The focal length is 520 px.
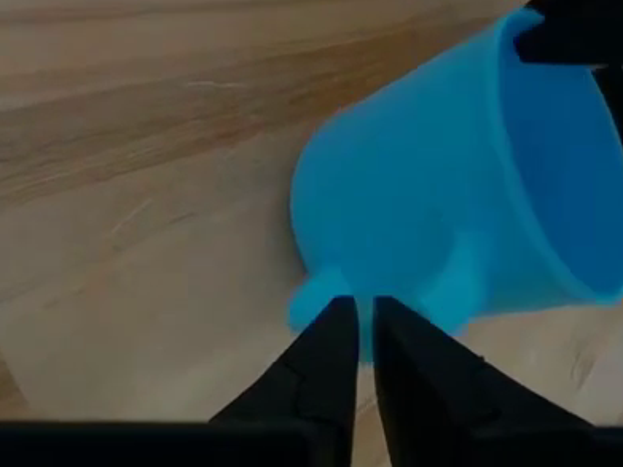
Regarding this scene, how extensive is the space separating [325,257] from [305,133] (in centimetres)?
6.6

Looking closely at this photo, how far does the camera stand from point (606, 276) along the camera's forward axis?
149 mm

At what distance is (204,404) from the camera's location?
0.160 m

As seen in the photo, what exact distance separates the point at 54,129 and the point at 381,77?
0.158m

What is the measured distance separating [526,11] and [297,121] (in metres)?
0.094

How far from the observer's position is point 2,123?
139 mm

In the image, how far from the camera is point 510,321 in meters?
0.280

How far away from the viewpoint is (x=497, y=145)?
0.119 meters

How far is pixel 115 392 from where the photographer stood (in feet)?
0.472

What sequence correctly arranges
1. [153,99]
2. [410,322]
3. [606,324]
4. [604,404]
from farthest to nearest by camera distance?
[606,324]
[604,404]
[153,99]
[410,322]

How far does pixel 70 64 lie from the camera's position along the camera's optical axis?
0.509 feet

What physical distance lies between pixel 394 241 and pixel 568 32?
79 millimetres

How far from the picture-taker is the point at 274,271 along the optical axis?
188mm

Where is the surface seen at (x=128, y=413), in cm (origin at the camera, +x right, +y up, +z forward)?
(-5.1, -5.0, 14.5)

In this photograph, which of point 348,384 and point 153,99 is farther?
point 153,99

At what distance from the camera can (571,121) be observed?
0.575ft

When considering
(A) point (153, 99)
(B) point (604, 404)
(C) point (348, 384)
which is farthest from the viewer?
(B) point (604, 404)

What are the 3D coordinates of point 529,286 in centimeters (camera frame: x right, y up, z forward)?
(5.6, -1.4, 13.2)

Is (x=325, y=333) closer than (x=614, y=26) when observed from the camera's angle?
Yes

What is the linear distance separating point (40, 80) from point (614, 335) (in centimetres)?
38.3

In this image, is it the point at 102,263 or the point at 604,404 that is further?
the point at 604,404

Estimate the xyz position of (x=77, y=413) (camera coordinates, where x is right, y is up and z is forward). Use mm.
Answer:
(-62, -48, 137)

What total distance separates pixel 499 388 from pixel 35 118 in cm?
13.9
